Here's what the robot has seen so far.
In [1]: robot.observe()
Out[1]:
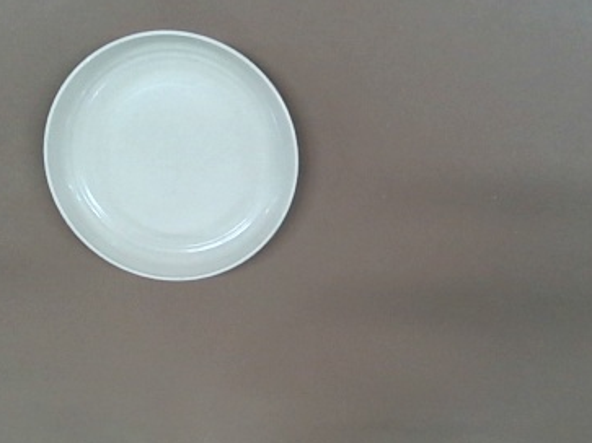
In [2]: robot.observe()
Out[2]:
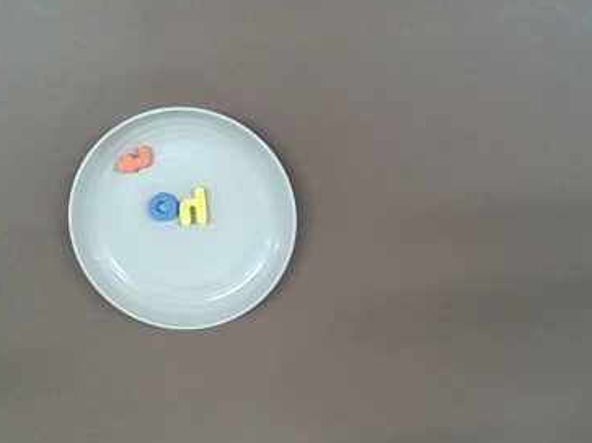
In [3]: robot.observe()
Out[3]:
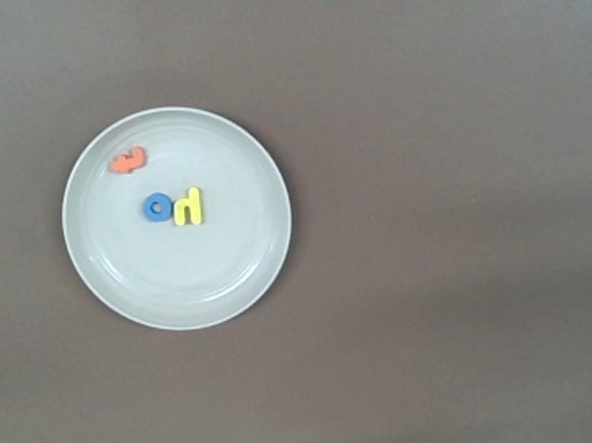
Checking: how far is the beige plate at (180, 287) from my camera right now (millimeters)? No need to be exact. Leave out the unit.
585
